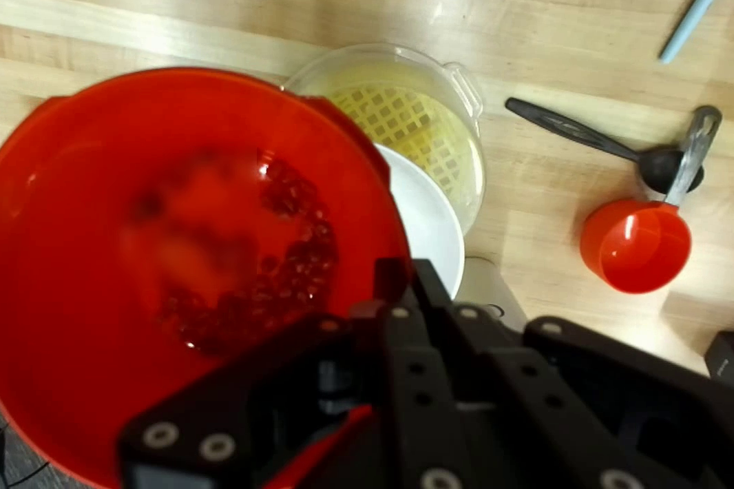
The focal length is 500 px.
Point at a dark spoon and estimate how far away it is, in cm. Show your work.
Pixel: (657, 160)
Edge pixels: (540, 106), (675, 174)
Size in pixels = sqrt((675 - 540)**2 + (174 - 106)**2) = 151 px
Real size ~ 11.9 cm
Depth = focal length * real size / size in pixels = 500 * 11.9 / 151 = 39.4 cm
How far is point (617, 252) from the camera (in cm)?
43.7
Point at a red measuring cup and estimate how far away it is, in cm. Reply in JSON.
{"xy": [636, 233], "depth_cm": 42.8}
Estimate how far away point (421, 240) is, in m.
0.32
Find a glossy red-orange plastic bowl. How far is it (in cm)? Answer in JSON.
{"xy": [24, 286], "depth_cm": 17.6}
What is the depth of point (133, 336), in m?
0.20
